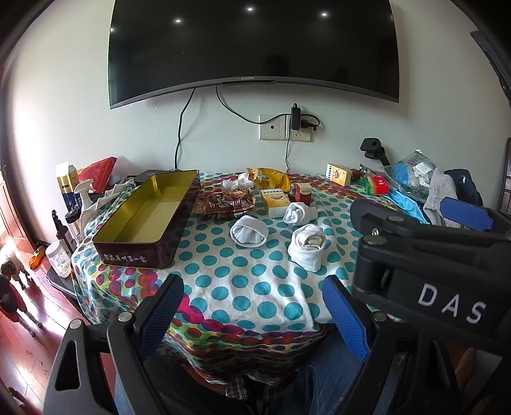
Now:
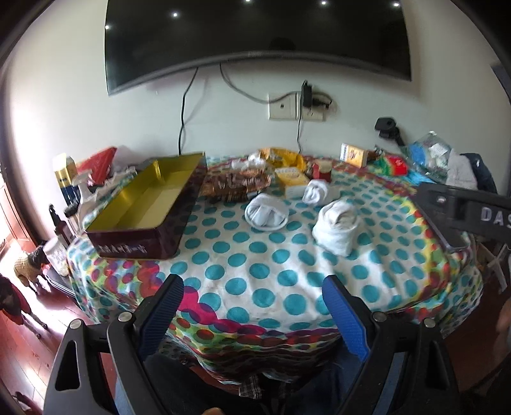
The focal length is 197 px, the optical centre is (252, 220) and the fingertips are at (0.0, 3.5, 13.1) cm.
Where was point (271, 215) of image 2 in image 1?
[252, 234]
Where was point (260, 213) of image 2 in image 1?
[243, 233]
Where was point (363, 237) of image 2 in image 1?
[333, 256]
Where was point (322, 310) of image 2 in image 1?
[289, 315]
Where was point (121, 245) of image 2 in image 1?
[124, 254]
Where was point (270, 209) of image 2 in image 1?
[251, 229]
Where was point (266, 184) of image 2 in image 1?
[251, 206]
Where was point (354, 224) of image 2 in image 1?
[322, 245]
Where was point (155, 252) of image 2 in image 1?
[153, 262]
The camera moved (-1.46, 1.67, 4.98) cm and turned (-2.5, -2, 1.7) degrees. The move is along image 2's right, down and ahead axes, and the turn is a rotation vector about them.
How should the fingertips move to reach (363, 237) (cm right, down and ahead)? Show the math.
Match in image 1: (333, 256)
Lens distortion: too large to triangulate
Depth by eye ≈ 25.0 cm
Right of the camera ≈ 16.1 cm
Down from the camera ≈ 2.5 cm
Offset = (right, down, depth) − fingertips = (16.1, 2.5, 25.0) − (0.0, 3.5, 13.1) = (16.1, -1.0, 11.9) cm
Would closing now pinch that exact spot? no
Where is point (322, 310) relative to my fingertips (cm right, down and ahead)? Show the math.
Match in image 1: (289, 315)
Lens distortion: too large to triangulate
Depth by eye ≈ 18.2 cm
Right of the camera ≈ 7.4 cm
Down from the camera ≈ 9.4 cm
Offset = (right, down, depth) − fingertips = (7.4, 9.4, 18.2) − (0.0, 3.5, 13.1) = (7.4, 5.9, 5.1) cm
Would closing now pinch that exact spot? no
